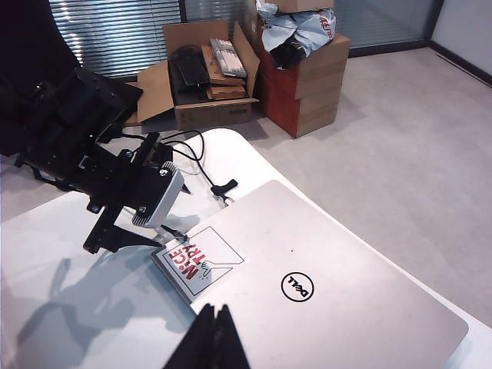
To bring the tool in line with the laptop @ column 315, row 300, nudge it right.
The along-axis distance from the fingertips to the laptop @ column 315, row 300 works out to 22.2 cm.
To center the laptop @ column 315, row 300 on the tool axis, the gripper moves 8.2 cm to the right and 25.4 cm down.
